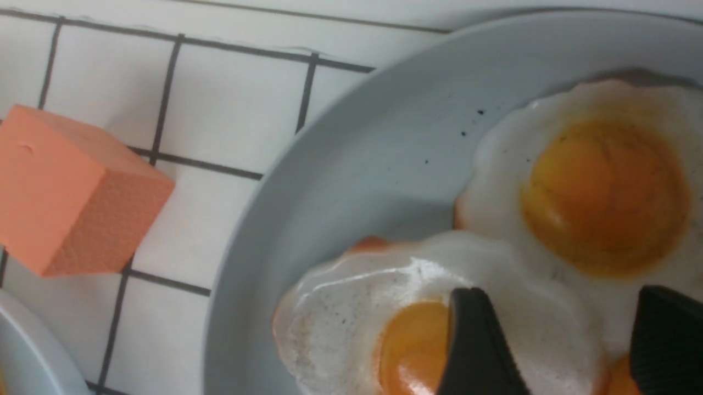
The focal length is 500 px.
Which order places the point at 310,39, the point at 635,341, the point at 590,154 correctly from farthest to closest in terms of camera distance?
the point at 310,39 > the point at 590,154 > the point at 635,341

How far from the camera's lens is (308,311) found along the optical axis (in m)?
0.141

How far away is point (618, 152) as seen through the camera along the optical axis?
0.130 m

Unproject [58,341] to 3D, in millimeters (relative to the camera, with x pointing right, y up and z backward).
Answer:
(-104, -46, -171)

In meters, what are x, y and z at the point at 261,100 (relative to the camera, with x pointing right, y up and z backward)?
(-0.034, 0.035, -0.166)

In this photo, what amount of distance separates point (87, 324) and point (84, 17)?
0.110 meters

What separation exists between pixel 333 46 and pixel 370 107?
0.095ft

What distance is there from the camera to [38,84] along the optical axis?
183mm

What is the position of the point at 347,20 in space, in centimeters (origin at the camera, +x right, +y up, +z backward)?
(-0.5, 6.0, -16.0)

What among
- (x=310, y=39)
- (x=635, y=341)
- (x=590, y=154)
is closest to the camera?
(x=635, y=341)

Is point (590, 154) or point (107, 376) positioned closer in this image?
point (590, 154)

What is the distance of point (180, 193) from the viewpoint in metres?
0.170

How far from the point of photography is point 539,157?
136 millimetres

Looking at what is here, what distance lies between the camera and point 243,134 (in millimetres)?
166

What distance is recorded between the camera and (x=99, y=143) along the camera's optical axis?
154 mm

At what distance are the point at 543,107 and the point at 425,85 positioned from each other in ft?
0.109

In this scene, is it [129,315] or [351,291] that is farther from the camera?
[129,315]

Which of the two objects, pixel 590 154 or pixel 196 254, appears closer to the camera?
pixel 590 154

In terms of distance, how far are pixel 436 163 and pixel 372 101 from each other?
0.026m

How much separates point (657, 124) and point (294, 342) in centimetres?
11.4

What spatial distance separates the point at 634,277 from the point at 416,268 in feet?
0.184

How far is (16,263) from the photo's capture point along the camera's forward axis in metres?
0.178

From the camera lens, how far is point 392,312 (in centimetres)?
13.5
